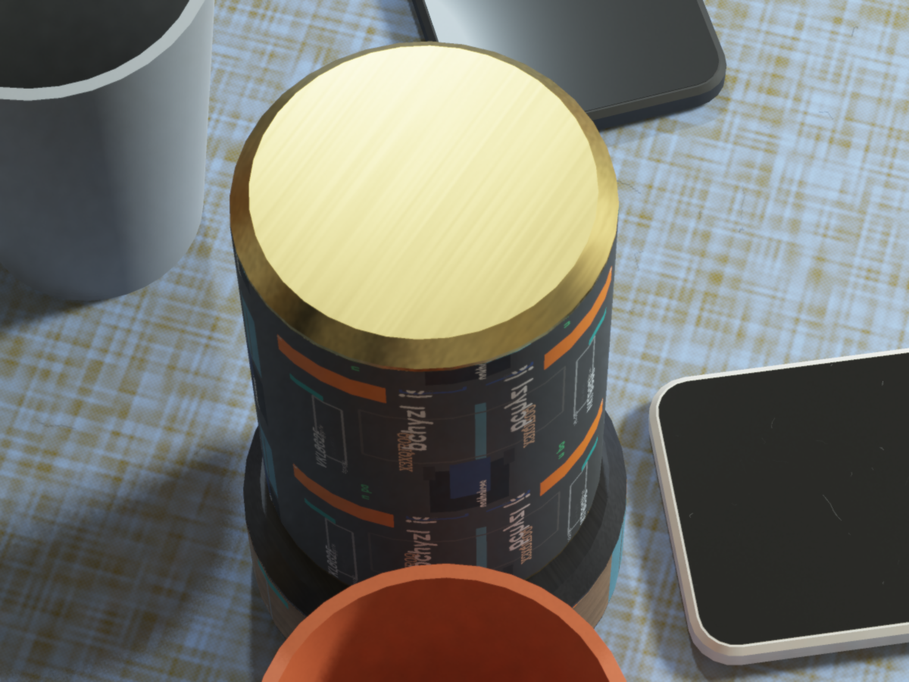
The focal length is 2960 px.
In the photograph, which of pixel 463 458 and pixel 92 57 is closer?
pixel 463 458

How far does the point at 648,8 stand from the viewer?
748mm

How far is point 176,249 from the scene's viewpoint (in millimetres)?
714

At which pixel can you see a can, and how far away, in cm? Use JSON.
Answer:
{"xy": [427, 309], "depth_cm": 54.4}

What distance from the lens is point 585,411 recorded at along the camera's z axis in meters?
0.593

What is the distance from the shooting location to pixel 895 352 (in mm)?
697

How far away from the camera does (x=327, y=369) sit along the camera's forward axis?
552 mm

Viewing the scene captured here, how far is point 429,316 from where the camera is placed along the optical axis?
54.4 cm

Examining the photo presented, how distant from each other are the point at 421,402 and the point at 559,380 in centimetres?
3.0

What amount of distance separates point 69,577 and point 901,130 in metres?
0.234

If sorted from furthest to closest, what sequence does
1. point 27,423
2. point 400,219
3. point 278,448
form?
point 27,423 > point 278,448 > point 400,219

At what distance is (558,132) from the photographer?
564 mm

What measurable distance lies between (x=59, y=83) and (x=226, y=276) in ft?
0.209

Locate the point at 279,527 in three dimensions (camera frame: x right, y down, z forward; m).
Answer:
(-0.038, 0.041, 0.645)

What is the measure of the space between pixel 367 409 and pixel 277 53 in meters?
0.213

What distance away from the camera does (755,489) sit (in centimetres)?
67.9

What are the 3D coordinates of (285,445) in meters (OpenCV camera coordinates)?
(-0.034, 0.021, 0.597)

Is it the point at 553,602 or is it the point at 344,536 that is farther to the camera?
the point at 344,536
